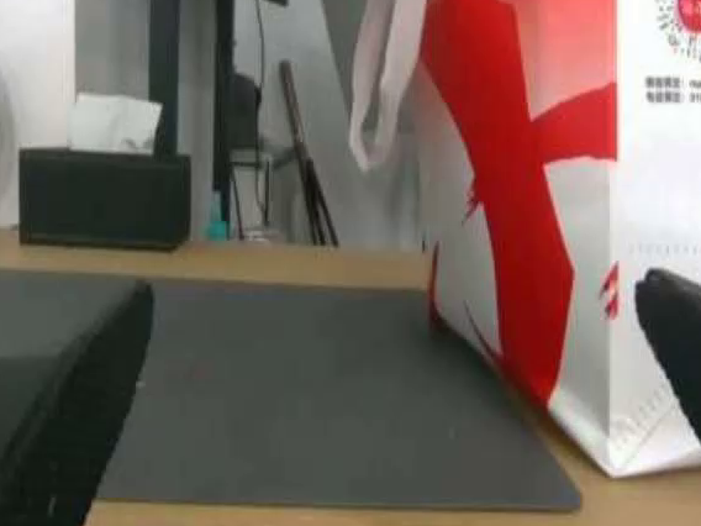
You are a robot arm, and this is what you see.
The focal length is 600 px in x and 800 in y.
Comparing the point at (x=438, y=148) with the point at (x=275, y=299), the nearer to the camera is the point at (x=438, y=148).
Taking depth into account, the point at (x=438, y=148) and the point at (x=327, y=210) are 2528 millimeters apart.
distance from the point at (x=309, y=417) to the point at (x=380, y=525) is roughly 108 millimeters
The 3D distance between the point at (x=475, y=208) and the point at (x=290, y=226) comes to 2587 millimeters.
